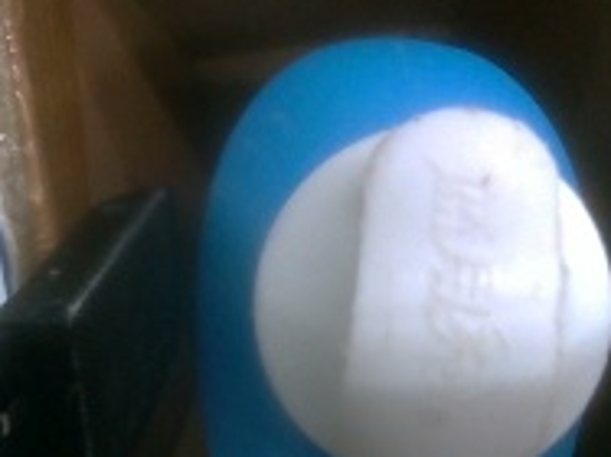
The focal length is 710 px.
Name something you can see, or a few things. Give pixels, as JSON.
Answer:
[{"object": "white cap", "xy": [400, 311]}]

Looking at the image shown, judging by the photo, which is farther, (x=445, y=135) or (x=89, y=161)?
(x=89, y=161)

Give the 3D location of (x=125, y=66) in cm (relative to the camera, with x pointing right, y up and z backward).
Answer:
(-3.7, 3.3, -14.6)

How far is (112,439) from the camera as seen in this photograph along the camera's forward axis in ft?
0.247

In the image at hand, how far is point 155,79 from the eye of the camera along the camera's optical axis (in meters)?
0.171

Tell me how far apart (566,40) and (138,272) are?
97 mm

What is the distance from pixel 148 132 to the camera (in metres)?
0.159

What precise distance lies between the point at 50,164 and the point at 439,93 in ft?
0.179

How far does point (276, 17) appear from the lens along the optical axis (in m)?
0.195

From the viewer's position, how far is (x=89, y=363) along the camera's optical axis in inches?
2.75

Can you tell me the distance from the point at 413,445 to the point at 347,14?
0.163 meters

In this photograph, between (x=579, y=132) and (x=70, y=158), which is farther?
(x=579, y=132)

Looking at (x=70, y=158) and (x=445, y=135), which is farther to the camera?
(x=70, y=158)

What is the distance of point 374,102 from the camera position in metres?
0.079

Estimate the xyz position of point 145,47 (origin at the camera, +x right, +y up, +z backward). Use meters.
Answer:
(-0.037, 0.042, -0.165)

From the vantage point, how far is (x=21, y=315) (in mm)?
66

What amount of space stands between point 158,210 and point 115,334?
0.065ft

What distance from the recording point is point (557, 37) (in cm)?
14.0
